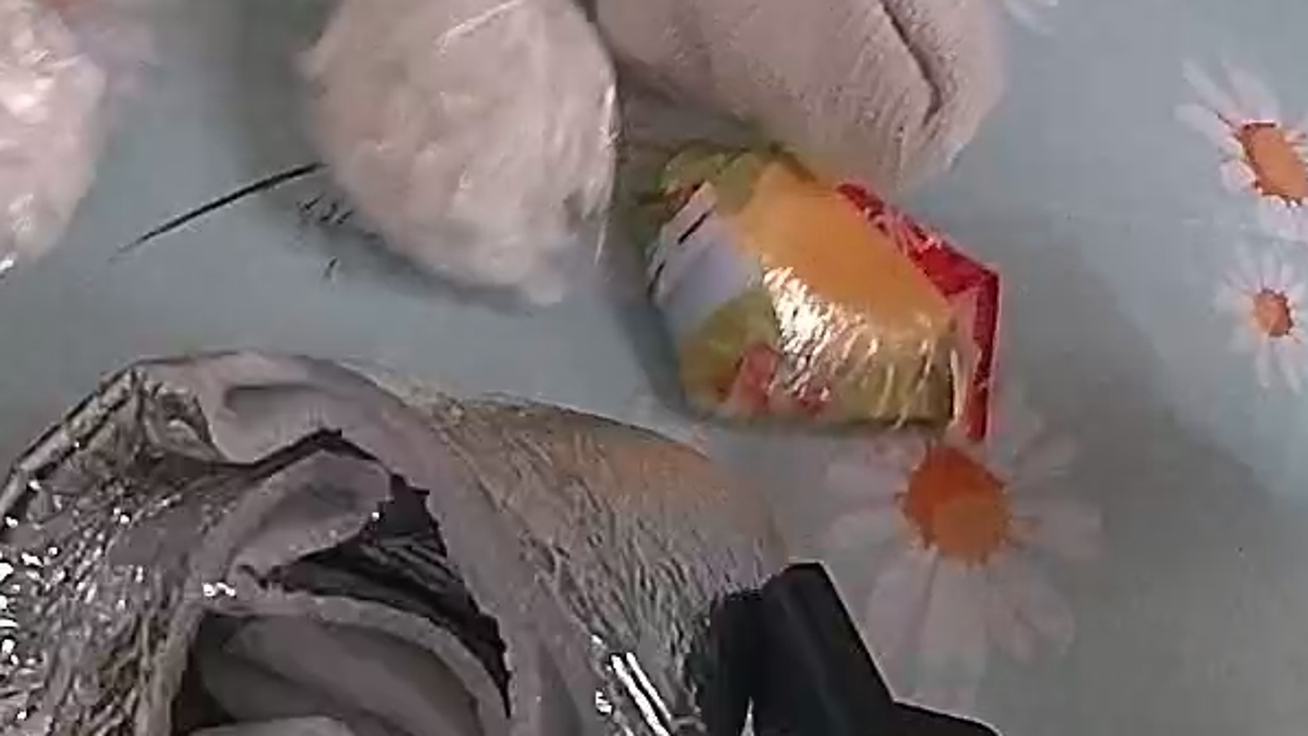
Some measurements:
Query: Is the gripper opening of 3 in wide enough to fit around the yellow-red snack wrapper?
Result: yep
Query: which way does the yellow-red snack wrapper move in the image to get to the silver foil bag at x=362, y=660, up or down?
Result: down
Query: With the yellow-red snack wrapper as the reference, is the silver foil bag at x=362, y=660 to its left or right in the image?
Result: left
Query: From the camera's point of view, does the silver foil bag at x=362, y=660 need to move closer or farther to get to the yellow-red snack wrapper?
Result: farther
